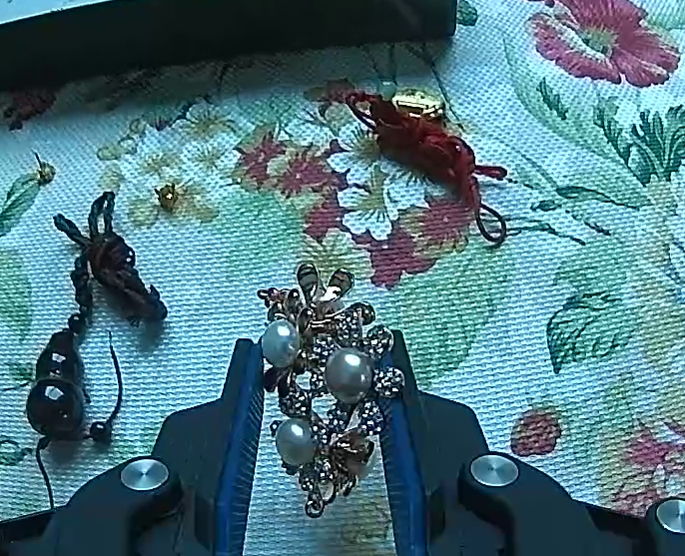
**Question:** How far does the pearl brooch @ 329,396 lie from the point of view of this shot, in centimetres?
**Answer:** 12.0 cm.

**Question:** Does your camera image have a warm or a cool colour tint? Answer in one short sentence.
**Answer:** The image has a cool, bluish-green tint.

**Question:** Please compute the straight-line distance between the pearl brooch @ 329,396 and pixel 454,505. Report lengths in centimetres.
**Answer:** 4.5 cm.

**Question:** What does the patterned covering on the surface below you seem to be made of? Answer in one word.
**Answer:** Fabric

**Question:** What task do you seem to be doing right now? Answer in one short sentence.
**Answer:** I seem to be grasping a piece of jewellery decorated with pearls between my gripper jaws.

